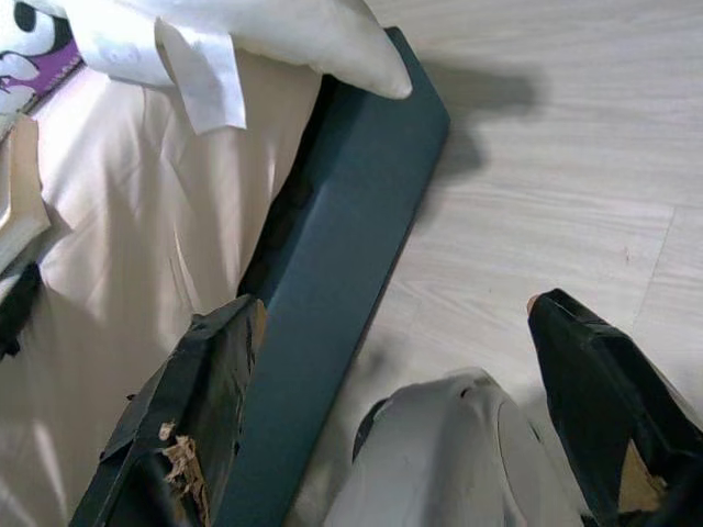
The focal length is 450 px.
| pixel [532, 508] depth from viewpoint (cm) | 19.7 |
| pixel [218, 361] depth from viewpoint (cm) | 7.7 |
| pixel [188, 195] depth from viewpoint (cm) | 37.9 |
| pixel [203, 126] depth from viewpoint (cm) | 36.9 |
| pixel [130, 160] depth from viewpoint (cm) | 34.6 |
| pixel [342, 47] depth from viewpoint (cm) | 38.8 |
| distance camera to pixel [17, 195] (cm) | 31.8 |
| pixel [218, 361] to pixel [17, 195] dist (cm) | 32.8 |
